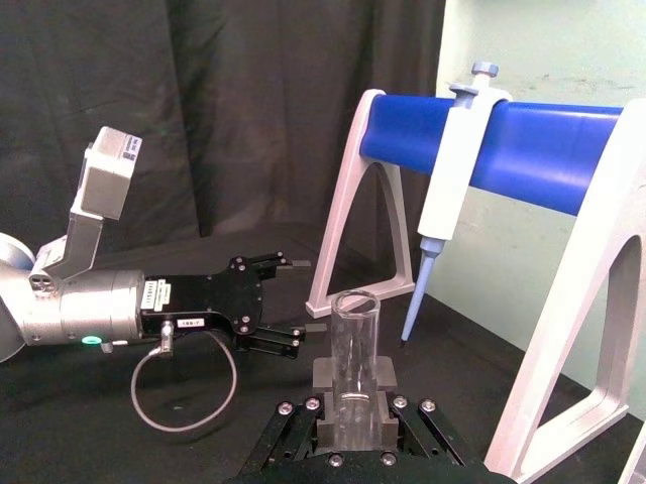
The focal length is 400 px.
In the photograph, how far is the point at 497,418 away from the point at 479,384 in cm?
4.4

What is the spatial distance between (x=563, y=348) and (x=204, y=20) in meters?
0.673

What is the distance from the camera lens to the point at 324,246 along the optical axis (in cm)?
49.7

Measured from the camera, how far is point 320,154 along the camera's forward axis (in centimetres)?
80.9

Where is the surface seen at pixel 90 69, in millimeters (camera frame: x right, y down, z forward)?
(-343, -257, 582)

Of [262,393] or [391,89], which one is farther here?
[391,89]

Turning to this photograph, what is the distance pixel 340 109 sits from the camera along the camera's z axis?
2.571ft

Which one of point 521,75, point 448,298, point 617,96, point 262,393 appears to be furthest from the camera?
point 448,298

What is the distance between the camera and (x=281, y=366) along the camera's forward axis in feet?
1.383

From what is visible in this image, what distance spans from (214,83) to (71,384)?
20.15 inches

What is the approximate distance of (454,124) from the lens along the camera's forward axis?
0.990 ft

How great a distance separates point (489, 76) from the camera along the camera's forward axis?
0.966ft

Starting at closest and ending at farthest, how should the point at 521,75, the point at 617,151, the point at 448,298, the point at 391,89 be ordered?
the point at 617,151
the point at 521,75
the point at 391,89
the point at 448,298

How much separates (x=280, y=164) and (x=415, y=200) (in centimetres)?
29.6

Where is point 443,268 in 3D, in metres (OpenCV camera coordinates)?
(0.288, 0.062, 0.941)

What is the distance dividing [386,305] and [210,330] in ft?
0.917

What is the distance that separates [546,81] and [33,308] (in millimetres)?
755

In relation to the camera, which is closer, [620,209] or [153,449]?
[620,209]

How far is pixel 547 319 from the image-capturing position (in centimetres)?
25.9

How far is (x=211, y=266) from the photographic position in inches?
25.79

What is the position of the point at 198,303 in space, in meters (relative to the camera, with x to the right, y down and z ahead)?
(-0.101, 0.049, 0.324)

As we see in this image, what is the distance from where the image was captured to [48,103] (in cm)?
57.9

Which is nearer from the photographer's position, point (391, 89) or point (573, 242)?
point (573, 242)
